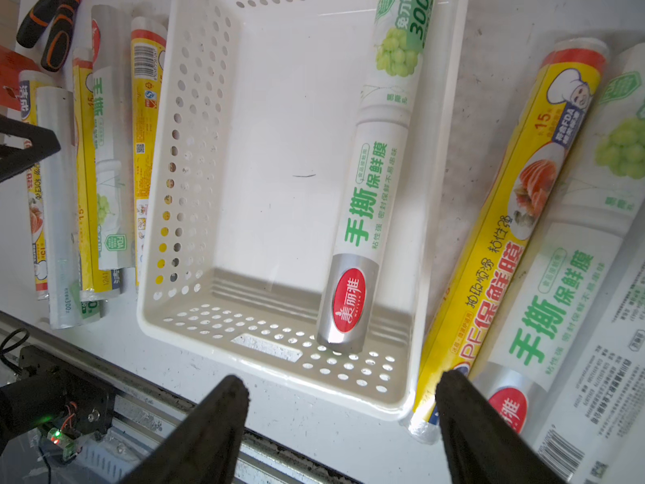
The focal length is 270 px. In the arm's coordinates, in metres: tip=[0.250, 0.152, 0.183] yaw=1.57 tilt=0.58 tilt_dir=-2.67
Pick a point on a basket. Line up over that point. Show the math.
Basket: at (262, 84)
Going straight down, the gripper lands at: (386, 303)
Offset right in the image ≈ -0.136 m
Offset up in the image ≈ 0.223 m
Image right, in the arm's axes = (cos(yaw), sin(yaw)) = (cos(1.57), sin(1.57)) = (0.001, 1.000)
Image up, in the arm's axes = (-sin(yaw), cos(yaw)) = (-1.000, 0.001)
Move = offset right · image right + offset up · image up = -0.136 · (0.001, 1.000) + 0.223 · (-1.000, 0.001) = (-0.223, -0.136) m
Target = tip + move = (0.250, 0.152) + (-0.223, -0.136) = (0.027, 0.016) m
Distance to move = √((-0.223)² + (-0.136)²) = 0.261 m
Already lined up (within 0.02 m)? 0.261 ≥ 0.02, so no
